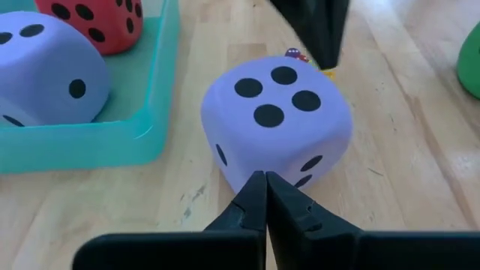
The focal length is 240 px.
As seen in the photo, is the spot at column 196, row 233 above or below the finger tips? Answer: The spot at column 196, row 233 appears below the finger tips in the photo.
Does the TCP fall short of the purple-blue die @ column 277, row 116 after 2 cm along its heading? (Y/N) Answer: Y
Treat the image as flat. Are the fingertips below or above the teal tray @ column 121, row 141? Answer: In the image, the fingertips are below the teal tray @ column 121, row 141.
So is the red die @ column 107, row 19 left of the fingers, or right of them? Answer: Easy: left.
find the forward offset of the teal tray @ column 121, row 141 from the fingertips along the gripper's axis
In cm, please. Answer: About 7.2 cm, forward only.
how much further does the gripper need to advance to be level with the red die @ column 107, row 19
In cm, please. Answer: About 18.7 cm.
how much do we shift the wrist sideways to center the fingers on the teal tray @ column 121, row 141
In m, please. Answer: I'd say 0.101 m left.
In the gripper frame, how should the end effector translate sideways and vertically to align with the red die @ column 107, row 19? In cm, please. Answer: Move the gripper 15.4 cm left and 8.6 cm up.
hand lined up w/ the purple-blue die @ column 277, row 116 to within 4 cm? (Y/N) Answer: Y
